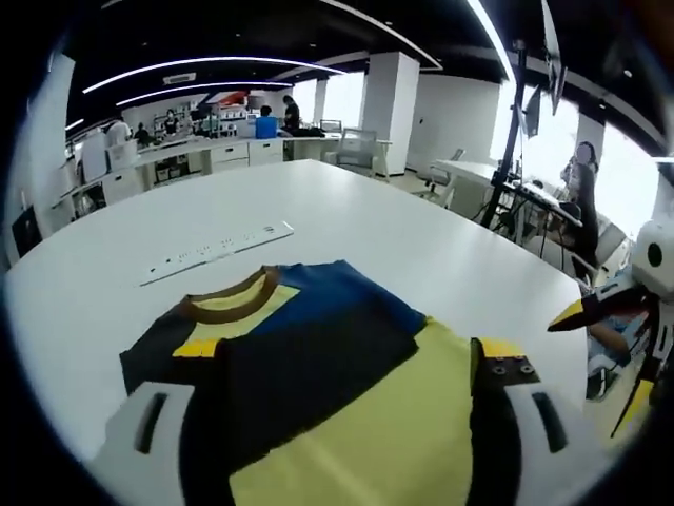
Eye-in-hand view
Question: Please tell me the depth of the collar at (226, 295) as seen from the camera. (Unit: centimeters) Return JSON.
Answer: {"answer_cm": 24.2}

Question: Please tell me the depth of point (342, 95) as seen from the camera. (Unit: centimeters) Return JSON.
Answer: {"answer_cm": 483.3}

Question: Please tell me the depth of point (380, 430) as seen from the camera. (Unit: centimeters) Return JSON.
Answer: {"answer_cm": 13.4}

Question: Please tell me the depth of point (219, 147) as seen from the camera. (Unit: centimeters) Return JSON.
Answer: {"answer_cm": 167.4}

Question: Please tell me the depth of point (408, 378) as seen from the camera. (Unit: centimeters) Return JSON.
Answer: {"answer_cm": 17.8}

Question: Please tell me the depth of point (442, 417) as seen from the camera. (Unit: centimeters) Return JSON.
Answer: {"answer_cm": 14.1}

